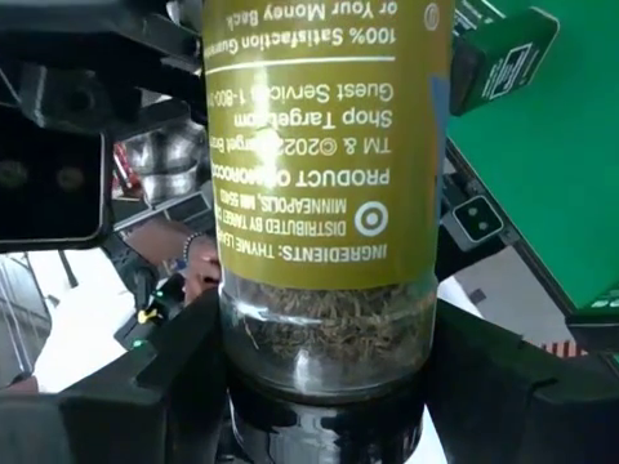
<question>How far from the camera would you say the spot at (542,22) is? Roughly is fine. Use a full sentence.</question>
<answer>From the viewpoint of this photo, the spot at (542,22) is 33 centimeters away.</answer>
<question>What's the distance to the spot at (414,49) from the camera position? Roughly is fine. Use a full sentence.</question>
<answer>Seen from the camera, the spot at (414,49) lies at a depth of 7 centimeters.</answer>
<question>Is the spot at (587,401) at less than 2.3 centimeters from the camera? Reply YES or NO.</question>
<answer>NO</answer>
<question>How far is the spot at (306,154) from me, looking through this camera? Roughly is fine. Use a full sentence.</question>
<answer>The spot at (306,154) has a depth from the camera of 7 centimeters.</answer>
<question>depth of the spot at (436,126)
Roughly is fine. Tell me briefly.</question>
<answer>The camera depth at the spot at (436,126) is 7 centimeters.</answer>
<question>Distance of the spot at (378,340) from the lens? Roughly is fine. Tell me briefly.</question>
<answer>The depth of the spot at (378,340) is 7 centimeters.</answer>
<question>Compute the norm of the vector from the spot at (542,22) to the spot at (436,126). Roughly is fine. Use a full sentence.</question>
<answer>The spot at (436,126) lies at a distance from the spot at (542,22) of about 33 centimeters.</answer>
